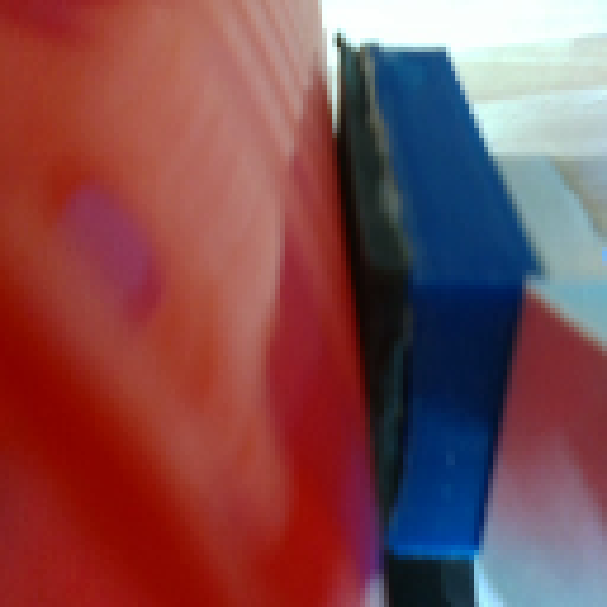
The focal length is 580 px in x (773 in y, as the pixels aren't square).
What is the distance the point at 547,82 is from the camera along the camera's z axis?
463mm

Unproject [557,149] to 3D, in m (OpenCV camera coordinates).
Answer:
(0.210, -0.095, 0.492)

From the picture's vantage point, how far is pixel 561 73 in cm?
45.9

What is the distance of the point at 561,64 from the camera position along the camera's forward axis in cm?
45.5

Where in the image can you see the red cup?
(168,286)

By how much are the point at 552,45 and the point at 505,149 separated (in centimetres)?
7.2

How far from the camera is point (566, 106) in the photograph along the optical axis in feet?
1.543

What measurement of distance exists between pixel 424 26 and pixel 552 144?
0.135m

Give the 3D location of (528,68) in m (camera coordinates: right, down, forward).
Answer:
(0.174, -0.136, 0.458)

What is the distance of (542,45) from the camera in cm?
44.9

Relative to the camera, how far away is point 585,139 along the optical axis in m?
0.486

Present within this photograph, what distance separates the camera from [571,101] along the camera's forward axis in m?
0.469

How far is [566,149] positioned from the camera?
491 mm
